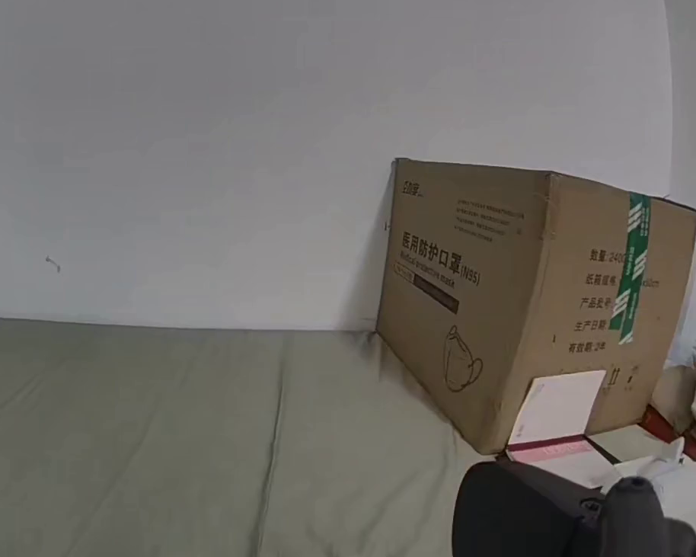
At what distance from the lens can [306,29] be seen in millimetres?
1012

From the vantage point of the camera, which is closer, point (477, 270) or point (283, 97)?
point (477, 270)

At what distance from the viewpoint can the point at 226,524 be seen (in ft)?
1.626

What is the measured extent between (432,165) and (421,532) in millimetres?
770

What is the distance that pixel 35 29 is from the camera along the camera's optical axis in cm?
77.2

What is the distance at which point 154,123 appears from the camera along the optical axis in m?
0.953

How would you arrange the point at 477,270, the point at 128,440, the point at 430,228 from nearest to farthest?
the point at 128,440 → the point at 477,270 → the point at 430,228

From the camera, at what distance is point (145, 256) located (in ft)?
3.383

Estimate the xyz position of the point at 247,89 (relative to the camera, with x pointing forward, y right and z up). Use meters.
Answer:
(1.007, -0.234, 0.479)

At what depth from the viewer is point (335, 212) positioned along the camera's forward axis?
1172mm

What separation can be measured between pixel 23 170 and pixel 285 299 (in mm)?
797

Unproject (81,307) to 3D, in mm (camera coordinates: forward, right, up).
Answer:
(1007, -708, -85)

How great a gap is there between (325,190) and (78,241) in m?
0.676

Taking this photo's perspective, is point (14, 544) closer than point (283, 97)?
Yes

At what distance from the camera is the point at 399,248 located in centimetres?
118.1

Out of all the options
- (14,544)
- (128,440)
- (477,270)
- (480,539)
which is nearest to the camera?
(480,539)

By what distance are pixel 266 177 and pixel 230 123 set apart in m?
0.169

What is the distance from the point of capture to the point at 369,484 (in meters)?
0.633

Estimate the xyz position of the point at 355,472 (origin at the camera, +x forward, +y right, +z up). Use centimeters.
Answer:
(65.4, 2.7, -30.5)

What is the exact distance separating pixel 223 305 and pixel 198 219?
0.246 meters

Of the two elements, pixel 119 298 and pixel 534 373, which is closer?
pixel 534 373

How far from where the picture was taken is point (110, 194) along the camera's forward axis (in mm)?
960

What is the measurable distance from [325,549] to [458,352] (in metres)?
0.495
